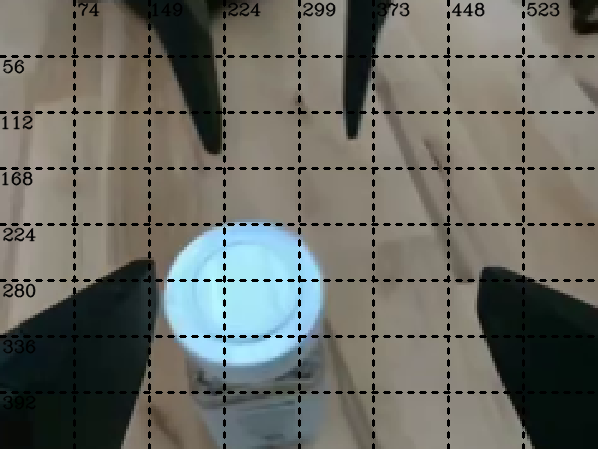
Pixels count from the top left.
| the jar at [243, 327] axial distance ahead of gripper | 22 mm. |
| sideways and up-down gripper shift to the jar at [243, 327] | Left by 18 mm, down by 26 mm. |
